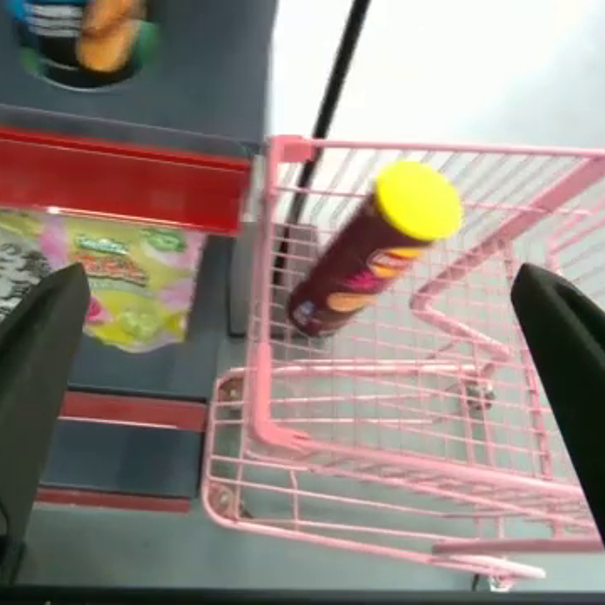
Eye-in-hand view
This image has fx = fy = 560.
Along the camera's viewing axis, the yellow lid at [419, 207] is 407 millimeters out.
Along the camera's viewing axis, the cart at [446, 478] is 439 millimeters out.
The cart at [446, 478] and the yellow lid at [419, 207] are 213 millimeters apart.
